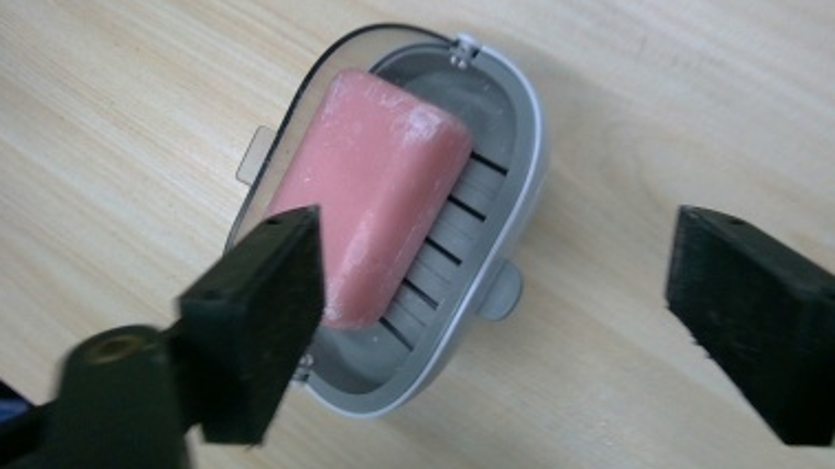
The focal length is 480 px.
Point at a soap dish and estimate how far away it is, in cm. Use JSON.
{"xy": [366, 368], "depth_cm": 17.5}
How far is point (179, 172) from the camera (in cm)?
22.2
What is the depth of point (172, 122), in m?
0.222
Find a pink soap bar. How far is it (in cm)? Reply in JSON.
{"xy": [386, 146], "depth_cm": 15.4}
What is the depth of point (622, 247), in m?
0.192
